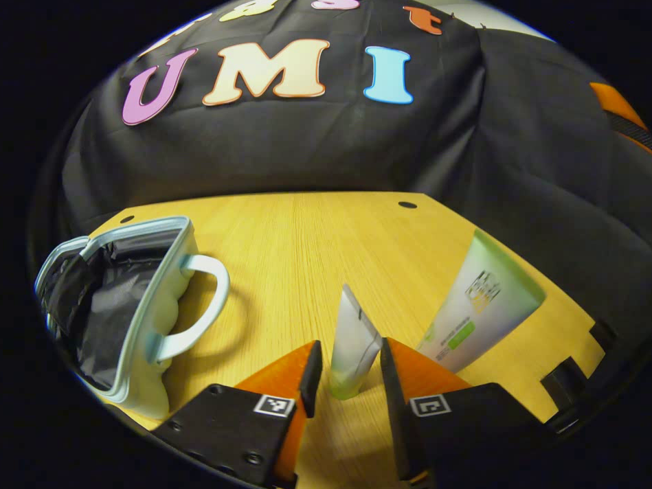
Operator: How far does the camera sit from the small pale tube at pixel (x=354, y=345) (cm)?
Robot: 10.4 cm
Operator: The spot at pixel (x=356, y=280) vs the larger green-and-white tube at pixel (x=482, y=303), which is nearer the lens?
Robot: The larger green-and-white tube at pixel (x=482, y=303)
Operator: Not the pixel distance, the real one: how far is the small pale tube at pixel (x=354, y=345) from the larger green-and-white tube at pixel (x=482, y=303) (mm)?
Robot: 68 mm
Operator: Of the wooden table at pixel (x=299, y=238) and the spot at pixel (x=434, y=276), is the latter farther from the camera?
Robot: Nope
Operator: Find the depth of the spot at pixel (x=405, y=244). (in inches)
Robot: 14.1 in
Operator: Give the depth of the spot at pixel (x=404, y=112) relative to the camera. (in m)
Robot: 0.536 m
